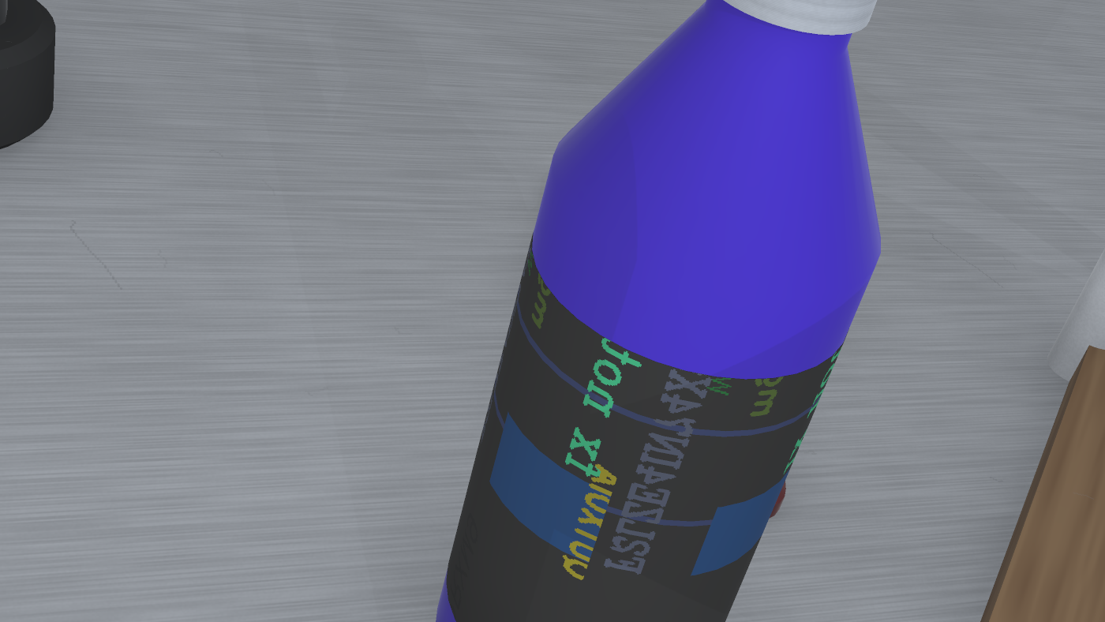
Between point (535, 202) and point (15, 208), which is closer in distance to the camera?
point (15, 208)

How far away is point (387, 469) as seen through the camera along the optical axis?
1.257 ft

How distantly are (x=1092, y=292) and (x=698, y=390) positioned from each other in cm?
26.1

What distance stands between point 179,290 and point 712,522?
0.202 m

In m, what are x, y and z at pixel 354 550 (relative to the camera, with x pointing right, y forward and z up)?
(-0.048, 0.357, -0.058)

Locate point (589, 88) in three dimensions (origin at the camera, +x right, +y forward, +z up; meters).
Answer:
(0.015, 0.588, 0.089)

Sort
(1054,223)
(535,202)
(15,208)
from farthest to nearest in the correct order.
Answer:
(1054,223) → (535,202) → (15,208)

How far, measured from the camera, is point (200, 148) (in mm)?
488

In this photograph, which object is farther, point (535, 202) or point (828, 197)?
point (535, 202)

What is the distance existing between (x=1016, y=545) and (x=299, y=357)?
0.663 feet

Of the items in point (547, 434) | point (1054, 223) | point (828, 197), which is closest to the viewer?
point (828, 197)

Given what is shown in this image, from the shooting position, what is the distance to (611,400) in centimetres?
27.0

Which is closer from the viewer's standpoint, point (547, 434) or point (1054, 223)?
point (547, 434)

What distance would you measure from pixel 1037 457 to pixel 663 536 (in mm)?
210

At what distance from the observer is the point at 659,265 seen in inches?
9.93

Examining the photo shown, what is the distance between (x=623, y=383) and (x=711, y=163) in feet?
0.145

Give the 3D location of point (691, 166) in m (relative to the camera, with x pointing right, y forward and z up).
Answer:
(0.024, 0.250, 0.025)

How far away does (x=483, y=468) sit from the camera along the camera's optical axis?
0.307 m

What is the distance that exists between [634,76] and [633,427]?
6.4cm

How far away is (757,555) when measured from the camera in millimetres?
388

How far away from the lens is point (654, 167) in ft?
0.831

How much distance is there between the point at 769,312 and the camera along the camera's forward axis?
0.837ft

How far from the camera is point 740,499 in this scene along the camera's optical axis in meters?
0.286
